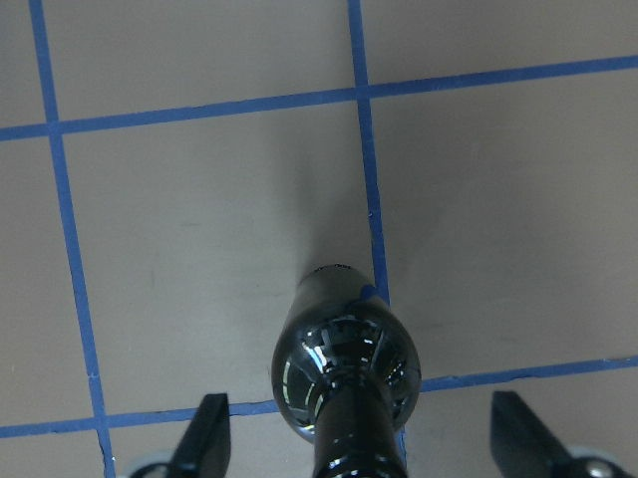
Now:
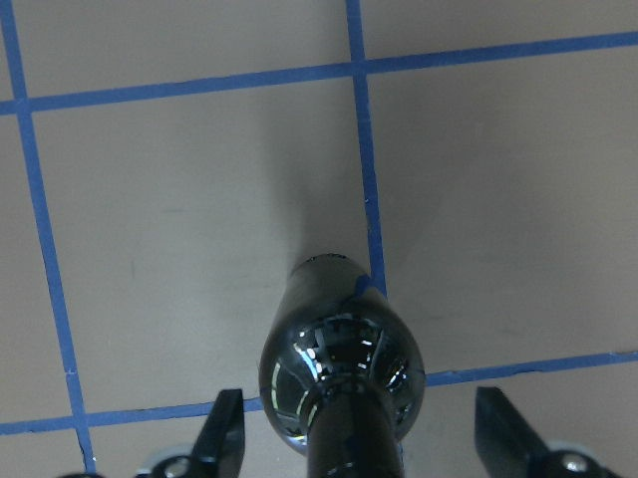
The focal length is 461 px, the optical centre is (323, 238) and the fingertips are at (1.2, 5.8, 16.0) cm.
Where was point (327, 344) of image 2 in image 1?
[332, 342]
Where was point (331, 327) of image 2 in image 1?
[336, 327]
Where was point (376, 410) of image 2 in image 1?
[376, 401]
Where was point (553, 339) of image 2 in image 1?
[549, 346]
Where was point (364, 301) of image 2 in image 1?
[367, 305]
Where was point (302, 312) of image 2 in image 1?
[310, 313]
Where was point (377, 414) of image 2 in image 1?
[377, 405]
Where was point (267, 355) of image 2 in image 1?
[278, 354]
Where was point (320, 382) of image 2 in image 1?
[325, 374]
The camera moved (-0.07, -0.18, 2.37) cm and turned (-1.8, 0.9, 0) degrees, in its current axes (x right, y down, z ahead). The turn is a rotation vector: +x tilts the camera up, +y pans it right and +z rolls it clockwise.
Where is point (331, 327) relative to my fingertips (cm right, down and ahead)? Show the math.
Same point in image 1: (336, 327)
Lens distortion: small, but the shift is too small to rely on once the turn is undone
Depth: about 19.0 cm
Right of the camera = (x - centre x) * depth / focal length = (331 - 323) * 19.0 / 461 = 0.3 cm
Down from the camera = (y - centre y) * depth / focal length = (327 - 238) * 19.0 / 461 = 3.7 cm
Offset = (right, down, depth) - fingertips = (0.3, 3.7, 19.0) - (1.2, 5.8, 16.0) = (-0.9, -2.1, 3.0) cm
Would the fingertips close on that exact spot? no
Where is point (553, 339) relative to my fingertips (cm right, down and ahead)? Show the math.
Same point in image 1: (549, 346)
Lens distortion: small, but the shift is too small to rely on once the turn is undone
Depth: about 35.9 cm
Right of the camera = (x - centre x) * depth / focal length = (553 - 323) * 35.9 / 461 = 17.9 cm
Down from the camera = (y - centre y) * depth / focal length = (339 - 238) * 35.9 / 461 = 7.9 cm
Offset = (right, down, depth) - fingertips = (17.9, 7.9, 35.9) - (1.2, 5.8, 16.0) = (16.7, 2.1, 19.9) cm
Would the fingertips close on that exact spot? no
